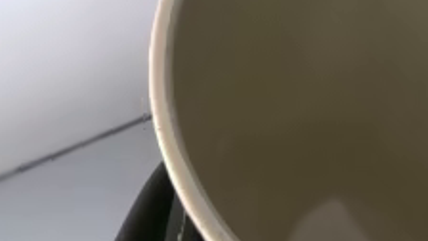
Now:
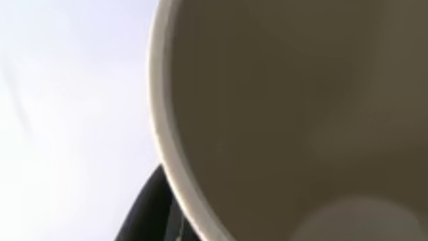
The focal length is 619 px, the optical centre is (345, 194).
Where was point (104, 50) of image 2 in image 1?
out of view
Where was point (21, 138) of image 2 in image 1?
out of view
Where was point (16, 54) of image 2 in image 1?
out of view
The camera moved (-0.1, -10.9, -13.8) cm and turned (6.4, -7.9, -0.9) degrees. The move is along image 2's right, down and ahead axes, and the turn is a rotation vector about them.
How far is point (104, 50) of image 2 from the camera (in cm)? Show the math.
Same point in image 1: out of view, so can't triangulate
Depth by eye ≈ 35.5 cm
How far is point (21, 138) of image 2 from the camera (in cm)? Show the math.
Same point in image 1: out of view, so can't triangulate
Depth by eye ≈ 36.6 cm
